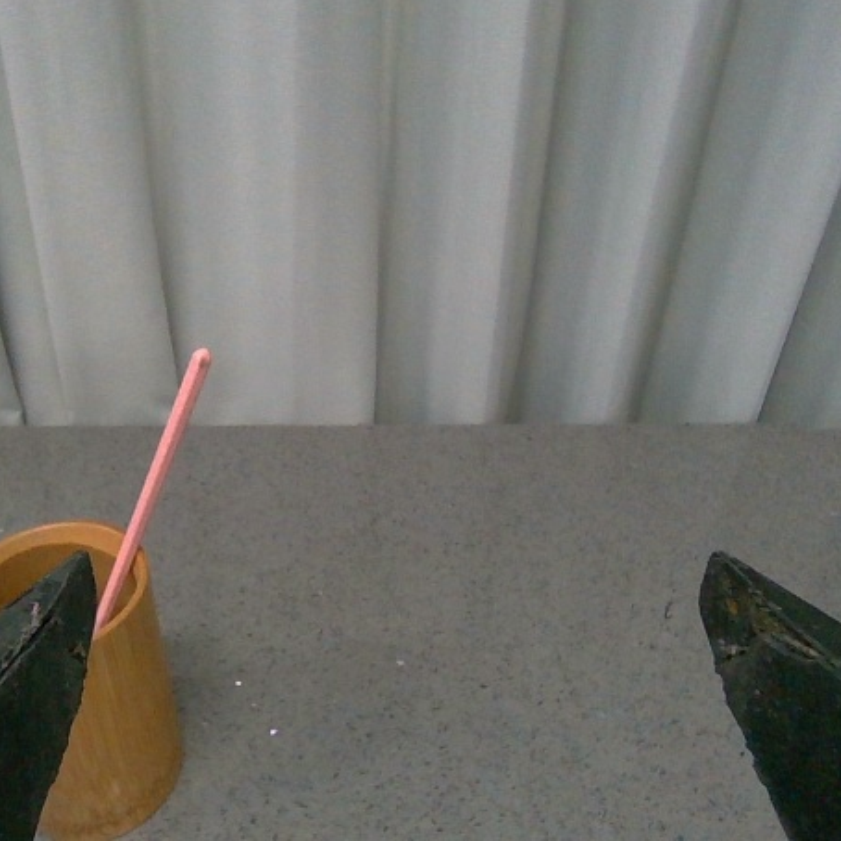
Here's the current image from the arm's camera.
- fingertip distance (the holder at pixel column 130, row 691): 25.0 centimetres
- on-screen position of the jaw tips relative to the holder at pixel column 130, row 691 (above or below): above
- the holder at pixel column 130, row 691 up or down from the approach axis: down
